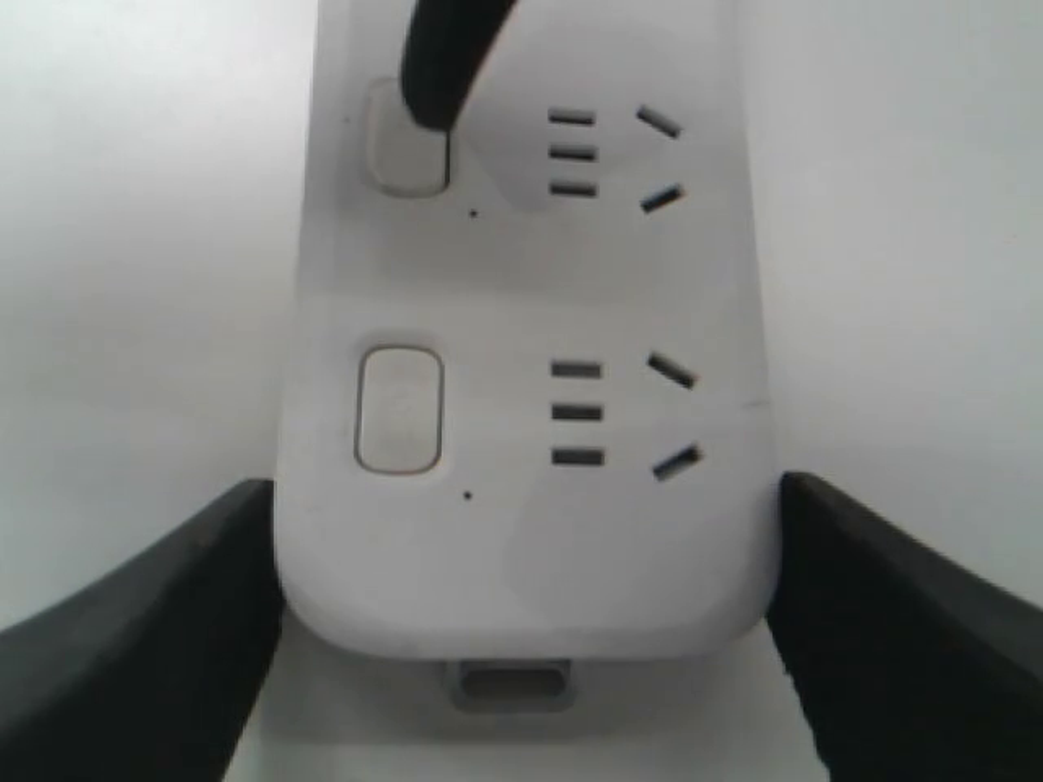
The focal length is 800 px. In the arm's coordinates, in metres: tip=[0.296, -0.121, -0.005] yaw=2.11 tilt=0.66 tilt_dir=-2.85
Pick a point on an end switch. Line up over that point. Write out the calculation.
End switch: at (400, 409)
Going straight down, the gripper lands at: (529, 568)
Error right in the picture ≈ -0.020 m
Error up in the picture ≈ 0.020 m
Picture right, in the arm's axes = (cos(yaw), sin(yaw)) = (cos(2.11), sin(2.11)) = (-0.513, 0.858)
Picture up, in the arm's axes = (-sin(yaw), cos(yaw)) = (-0.858, -0.513)
Move = error right × picture right + error up × picture up = -0.020 × (-0.513, 0.858) + 0.020 × (-0.858, -0.513) = (-0.007, -0.027) m
New position = tip + move = (0.296, -0.121) + (-0.007, -0.027) = (0.289, -0.148) m
Length of the move = √((-0.007)² + (-0.027)²) = 0.028 m
Lined up to begin with (within 0.02 m)? 0.028 ≥ 0.02, so no
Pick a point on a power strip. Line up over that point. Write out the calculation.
Power strip: at (522, 540)
Going straight down, the gripper lands at: (529, 568)
Error right in the picture ≈ -0.004 m
Error up in the picture ≈ 0.003 m
Picture right, in the arm's axes = (cos(yaw), sin(yaw)) = (cos(2.11), sin(2.11)) = (-0.513, 0.858)
Picture up, in the arm's axes = (-sin(yaw), cos(yaw)) = (-0.858, -0.513)
Move = error right × picture right + error up × picture up = -0.004 × (-0.513, 0.858) + 0.003 × (-0.858, -0.513) = (-0.001, -0.005) m
New position = tip + move = (0.296, -0.121) + (-0.001, -0.005) = (0.295, -0.126) m
Length of the move = √((-0.001)² + (-0.005)²) = 0.005 m
Lined up to begin with (within 0.02 m)? 0.005 < 0.02, so yes
